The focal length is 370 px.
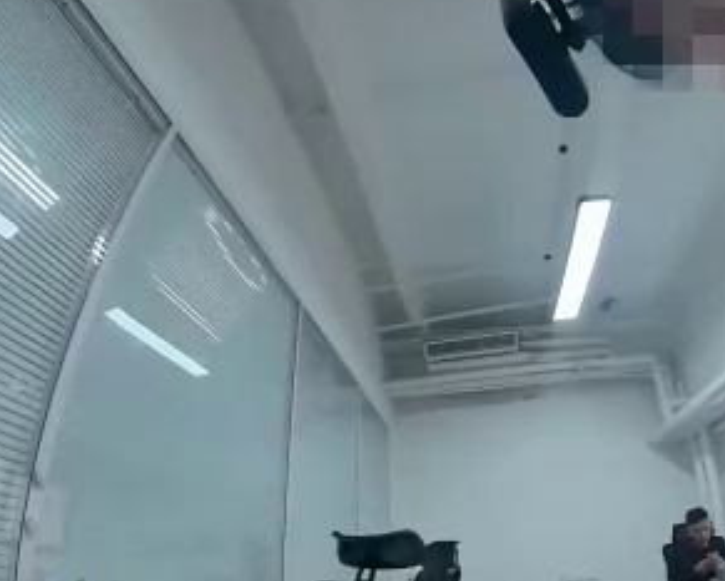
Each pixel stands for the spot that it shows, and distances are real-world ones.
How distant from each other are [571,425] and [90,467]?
3957 millimetres

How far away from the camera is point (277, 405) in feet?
5.146

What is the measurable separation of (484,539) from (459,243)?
8.775 feet

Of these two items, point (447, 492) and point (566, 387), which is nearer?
point (447, 492)

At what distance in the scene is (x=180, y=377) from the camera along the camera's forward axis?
1.037 meters

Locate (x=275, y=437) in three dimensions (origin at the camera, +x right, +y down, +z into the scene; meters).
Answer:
(-0.374, 0.611, 1.470)

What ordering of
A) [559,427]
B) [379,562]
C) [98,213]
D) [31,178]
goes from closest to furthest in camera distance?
[31,178] < [98,213] < [379,562] < [559,427]

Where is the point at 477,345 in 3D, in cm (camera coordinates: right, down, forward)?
(110.8, 49.7, 353.2)

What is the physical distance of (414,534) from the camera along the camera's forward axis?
104.9cm

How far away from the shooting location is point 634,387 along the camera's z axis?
3.429 metres

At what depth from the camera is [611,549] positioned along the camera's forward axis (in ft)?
8.233

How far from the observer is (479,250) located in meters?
3.163

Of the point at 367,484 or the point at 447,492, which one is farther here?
the point at 447,492

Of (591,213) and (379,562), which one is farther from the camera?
(591,213)

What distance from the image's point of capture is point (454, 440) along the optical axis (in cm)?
353.3

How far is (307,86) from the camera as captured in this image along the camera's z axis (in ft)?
7.543

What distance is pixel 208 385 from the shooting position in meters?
1.155

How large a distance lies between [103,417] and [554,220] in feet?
10.299

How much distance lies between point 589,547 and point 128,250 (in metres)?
3.979

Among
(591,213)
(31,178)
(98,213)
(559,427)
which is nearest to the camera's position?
(31,178)

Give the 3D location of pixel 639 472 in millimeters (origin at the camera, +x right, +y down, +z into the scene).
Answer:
(2743, 1583, 2882)

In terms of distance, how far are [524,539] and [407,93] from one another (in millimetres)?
3651

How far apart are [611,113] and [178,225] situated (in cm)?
250.4
